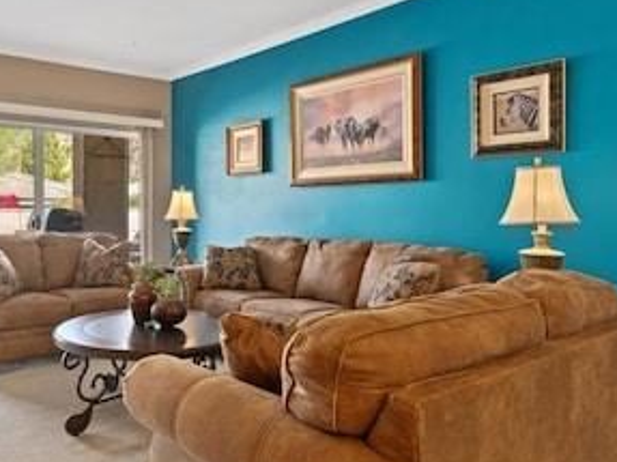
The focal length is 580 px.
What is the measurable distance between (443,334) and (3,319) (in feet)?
11.0

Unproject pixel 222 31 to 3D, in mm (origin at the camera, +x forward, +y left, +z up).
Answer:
(5076, 795, 1782)

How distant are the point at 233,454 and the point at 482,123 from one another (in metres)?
3.14

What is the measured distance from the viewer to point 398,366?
51.4 inches

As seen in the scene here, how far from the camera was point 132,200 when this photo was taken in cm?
635

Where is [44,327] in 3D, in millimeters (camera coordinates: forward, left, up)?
(3979, 1959, -716)

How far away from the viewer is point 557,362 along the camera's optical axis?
65.7 inches

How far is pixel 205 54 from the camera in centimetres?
579

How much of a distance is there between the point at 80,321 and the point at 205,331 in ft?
2.63

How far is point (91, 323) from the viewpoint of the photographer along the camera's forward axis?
325 cm

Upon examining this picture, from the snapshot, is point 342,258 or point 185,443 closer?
point 185,443

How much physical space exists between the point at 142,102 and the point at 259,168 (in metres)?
1.79

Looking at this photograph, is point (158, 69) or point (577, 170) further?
point (158, 69)

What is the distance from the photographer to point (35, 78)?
5280mm

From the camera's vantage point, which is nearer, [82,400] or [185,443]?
[185,443]

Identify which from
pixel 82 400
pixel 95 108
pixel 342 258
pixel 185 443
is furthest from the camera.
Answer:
pixel 95 108

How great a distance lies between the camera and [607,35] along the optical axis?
3.54 metres

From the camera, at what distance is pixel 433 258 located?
399cm

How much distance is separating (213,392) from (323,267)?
300cm

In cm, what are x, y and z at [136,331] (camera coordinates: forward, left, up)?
(305, 95, -55)

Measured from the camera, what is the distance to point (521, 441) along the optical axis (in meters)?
1.53

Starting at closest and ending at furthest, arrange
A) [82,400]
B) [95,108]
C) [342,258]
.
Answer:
[82,400] < [342,258] < [95,108]

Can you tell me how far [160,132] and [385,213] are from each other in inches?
119
